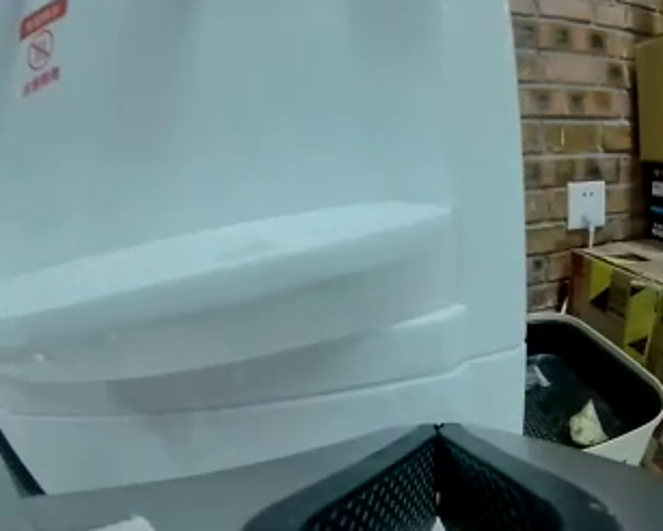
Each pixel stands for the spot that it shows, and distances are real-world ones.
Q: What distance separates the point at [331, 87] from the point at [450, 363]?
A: 11.2 cm.
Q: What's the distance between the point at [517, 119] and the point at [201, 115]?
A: 11.7 cm.
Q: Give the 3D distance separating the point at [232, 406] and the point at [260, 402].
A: 1.1 cm.
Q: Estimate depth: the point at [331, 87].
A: 11.3 cm.
